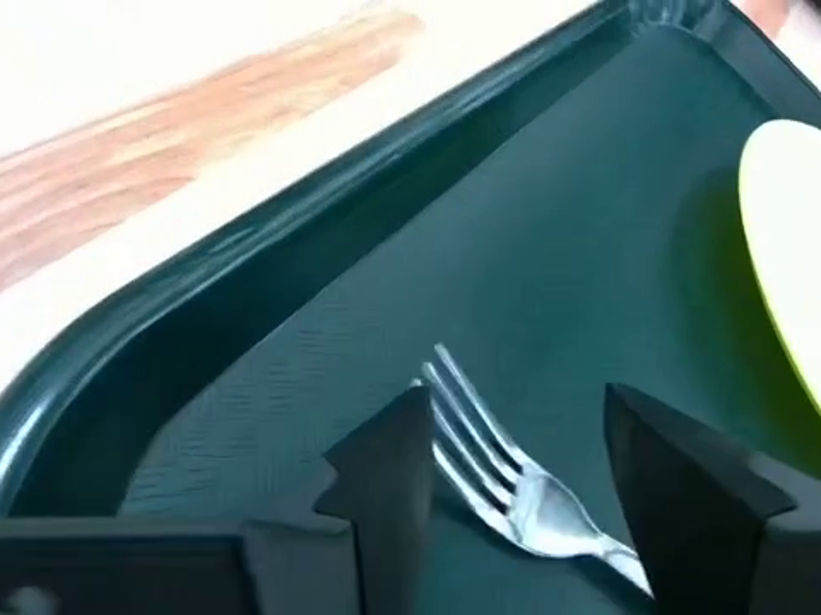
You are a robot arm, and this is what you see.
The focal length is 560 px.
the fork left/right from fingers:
Right by 0.4 cm.
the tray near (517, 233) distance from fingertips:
9.5 cm.
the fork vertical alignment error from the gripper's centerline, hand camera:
Down by 4.0 cm.
